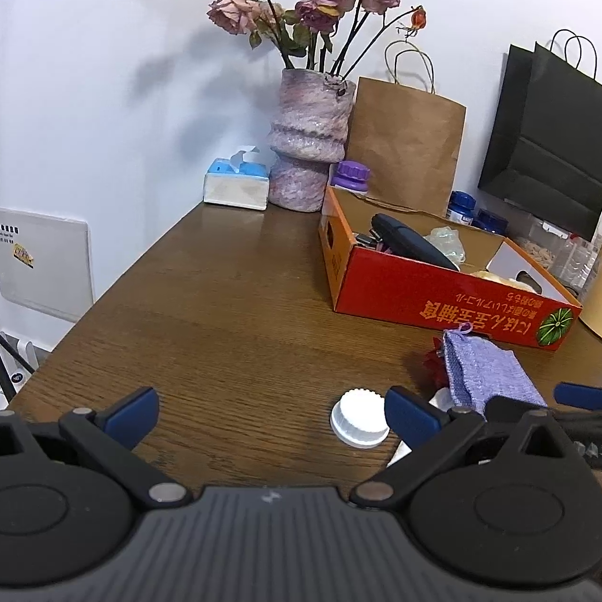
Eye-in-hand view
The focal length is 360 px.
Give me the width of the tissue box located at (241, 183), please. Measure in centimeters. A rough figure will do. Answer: 10 cm or so.
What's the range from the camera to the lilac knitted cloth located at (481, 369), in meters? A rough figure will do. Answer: I'd estimate 0.23 m.
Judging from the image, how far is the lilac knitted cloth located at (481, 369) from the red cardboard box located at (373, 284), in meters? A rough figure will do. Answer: approx 0.13 m
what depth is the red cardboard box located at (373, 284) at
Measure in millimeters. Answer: 314 mm from the camera.
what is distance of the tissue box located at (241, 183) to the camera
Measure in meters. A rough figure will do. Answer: The depth is 0.53 m.
